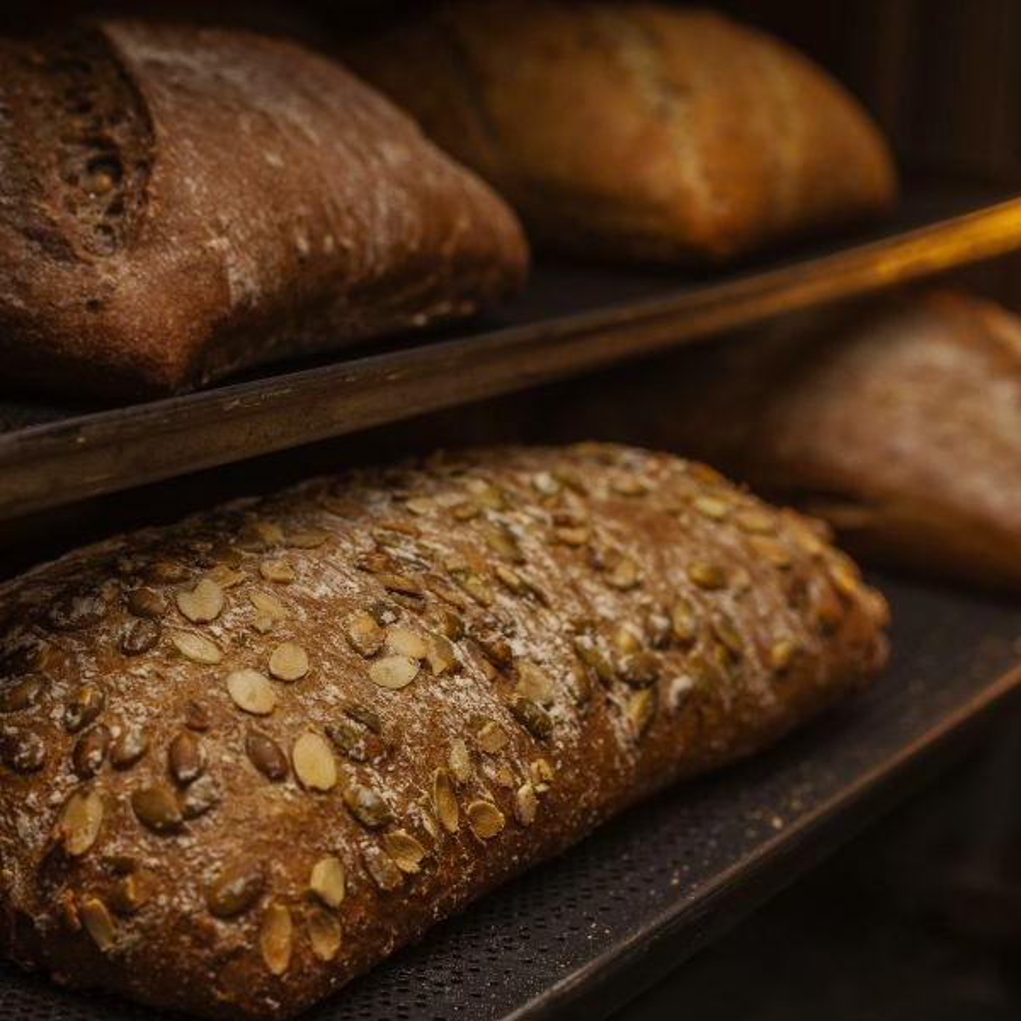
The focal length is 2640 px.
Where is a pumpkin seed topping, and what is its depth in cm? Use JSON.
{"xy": [276, 938], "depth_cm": 45.7}
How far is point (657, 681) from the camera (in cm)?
54.7
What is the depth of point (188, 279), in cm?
47.7
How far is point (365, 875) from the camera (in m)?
0.473
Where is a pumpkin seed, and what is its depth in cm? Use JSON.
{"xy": [80, 822], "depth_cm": 45.9}
